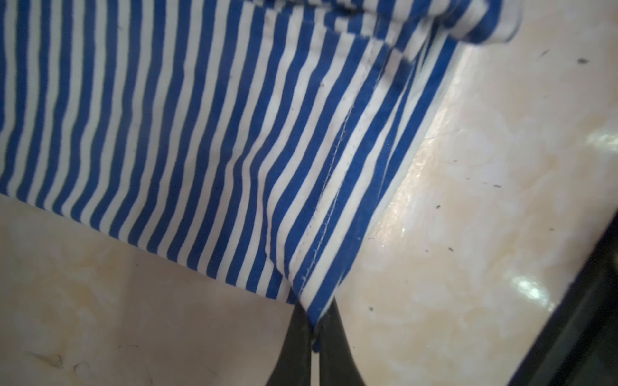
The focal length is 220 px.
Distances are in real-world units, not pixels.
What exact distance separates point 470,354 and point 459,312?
0.025 metres

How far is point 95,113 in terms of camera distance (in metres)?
0.095

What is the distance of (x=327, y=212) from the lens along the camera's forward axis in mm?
94

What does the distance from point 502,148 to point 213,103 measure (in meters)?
0.127

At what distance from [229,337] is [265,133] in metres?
0.106

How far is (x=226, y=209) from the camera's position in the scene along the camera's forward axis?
0.329 feet

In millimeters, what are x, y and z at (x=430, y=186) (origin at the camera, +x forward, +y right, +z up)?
(99, 54, 0)

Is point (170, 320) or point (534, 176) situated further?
point (170, 320)

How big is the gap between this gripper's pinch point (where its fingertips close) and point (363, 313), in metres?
0.035

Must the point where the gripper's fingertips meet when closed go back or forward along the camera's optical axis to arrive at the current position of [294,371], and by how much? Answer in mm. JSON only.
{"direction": "back", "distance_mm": 37}

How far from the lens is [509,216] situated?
0.100m

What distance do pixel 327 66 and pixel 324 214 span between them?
56 mm

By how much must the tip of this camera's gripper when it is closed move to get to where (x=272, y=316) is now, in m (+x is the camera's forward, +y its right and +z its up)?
(0.021, -0.021, -0.014)

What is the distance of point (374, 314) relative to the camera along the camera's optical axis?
11.2cm

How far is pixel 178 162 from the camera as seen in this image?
3.83 inches

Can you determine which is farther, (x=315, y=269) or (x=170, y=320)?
(x=170, y=320)

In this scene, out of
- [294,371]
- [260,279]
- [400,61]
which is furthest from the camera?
[260,279]

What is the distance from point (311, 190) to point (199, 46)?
7.2cm

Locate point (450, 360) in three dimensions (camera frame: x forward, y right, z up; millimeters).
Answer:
(115, 73, -87)

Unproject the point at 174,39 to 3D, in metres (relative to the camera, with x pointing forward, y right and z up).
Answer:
(0.088, -0.057, 0.056)

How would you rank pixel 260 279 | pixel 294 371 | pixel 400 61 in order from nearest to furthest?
pixel 294 371, pixel 400 61, pixel 260 279

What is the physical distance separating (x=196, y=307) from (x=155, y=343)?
0.035m

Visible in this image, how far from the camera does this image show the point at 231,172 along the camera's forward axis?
97mm

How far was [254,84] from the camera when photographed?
0.089m

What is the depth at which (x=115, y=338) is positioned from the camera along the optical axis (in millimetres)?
122

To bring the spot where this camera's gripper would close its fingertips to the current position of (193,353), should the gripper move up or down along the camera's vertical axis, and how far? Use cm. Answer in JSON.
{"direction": "down", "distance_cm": 3.8}
